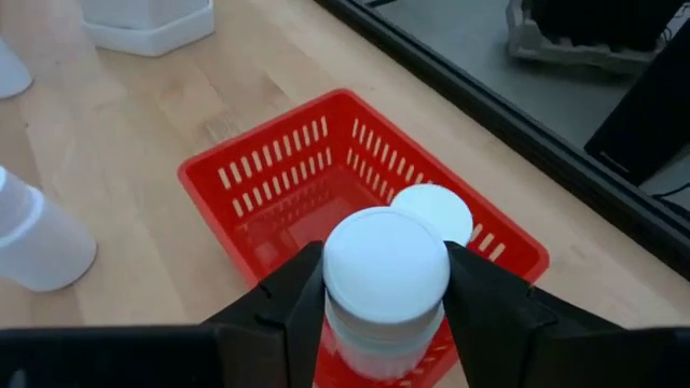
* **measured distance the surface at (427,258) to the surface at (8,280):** 24.4 centimeters
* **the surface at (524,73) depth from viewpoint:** 169.9 centimeters
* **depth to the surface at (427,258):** 9.3 centimeters
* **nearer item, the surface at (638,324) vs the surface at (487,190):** the surface at (638,324)
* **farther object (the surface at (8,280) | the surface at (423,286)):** the surface at (8,280)
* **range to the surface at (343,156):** 24.5 centimeters
